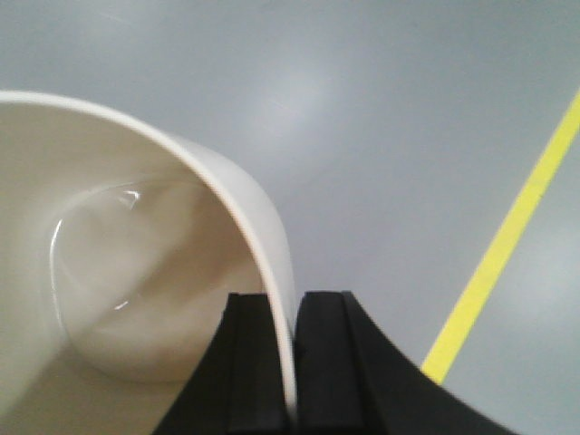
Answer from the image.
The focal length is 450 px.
### Let me know the depth of the white bin at 137,255. Reply in plain English.
Looks like 189 mm.

### Let me know the depth of the surface at 357,376. Reply in plain English.
Looks like 84 mm.

### Let me know the depth of the surface at 284,306. Reply in plain English.
Looks like 96 mm.

### Let me know the depth of the surface at 277,320. Reply in plain English.
Looks like 92 mm.

### Let me know the depth of the surface at 14,249. Reply in plain English.
Looks like 164 mm.

### Let me know the depth of the surface at 381,381. Reply in plain English.
Looks like 77 mm.

### At what distance from the camera does the surface at 135,226 appear? Reply in plain English.
Approximately 185 mm.

